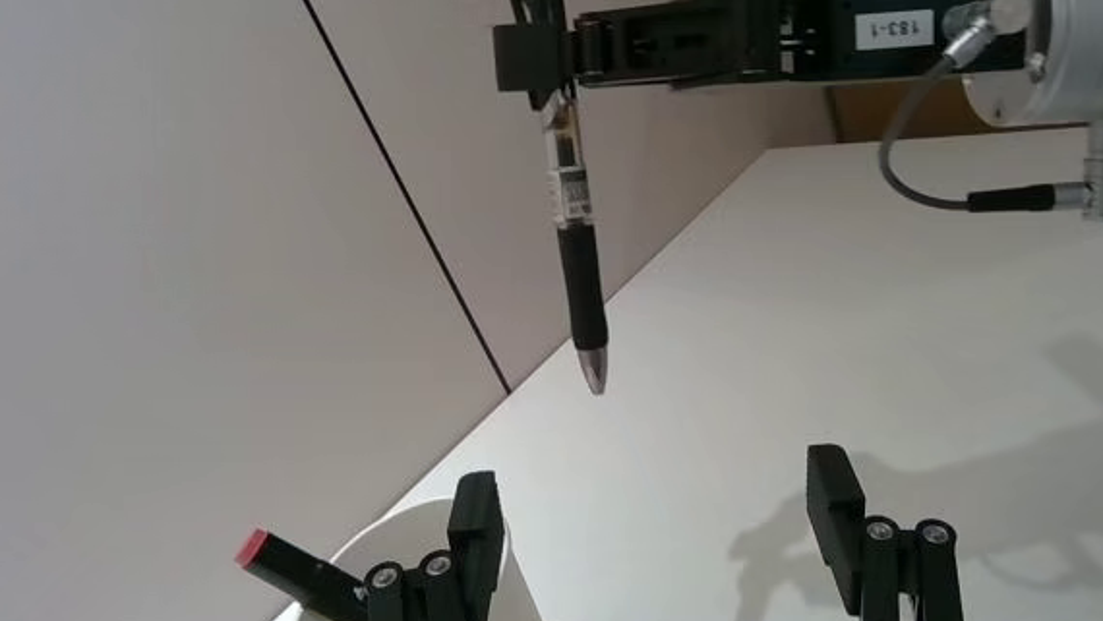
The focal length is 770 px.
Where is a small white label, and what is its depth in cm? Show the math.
Location: (887, 26)
Endpoints: (857, 32), (934, 27)
Size in pixels = √((934 − 857)² + (32 − 27)²) = 77 px
True size ≈ 2.1 cm
Depth = focal length × true size ÷ size in pixels = 770 × 2.1 ÷ 77 = 21.0 cm
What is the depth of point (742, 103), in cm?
81.7
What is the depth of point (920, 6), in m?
0.203
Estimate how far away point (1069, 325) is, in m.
0.459
